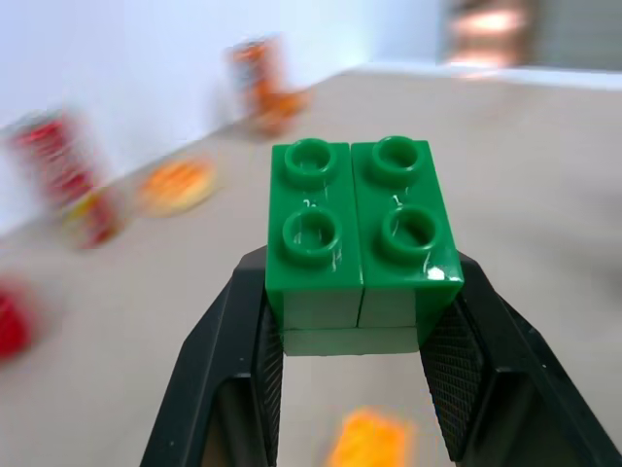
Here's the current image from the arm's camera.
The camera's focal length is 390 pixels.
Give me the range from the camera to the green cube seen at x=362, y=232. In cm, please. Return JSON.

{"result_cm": 7.2}

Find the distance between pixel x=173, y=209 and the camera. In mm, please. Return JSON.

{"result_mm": 461}

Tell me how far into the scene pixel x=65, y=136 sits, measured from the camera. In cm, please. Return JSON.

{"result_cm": 37.8}

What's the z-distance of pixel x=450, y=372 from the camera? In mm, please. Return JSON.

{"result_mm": 72}

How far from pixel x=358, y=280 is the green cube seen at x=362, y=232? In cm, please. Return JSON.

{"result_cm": 1.0}

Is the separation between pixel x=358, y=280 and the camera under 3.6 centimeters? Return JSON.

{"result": false}

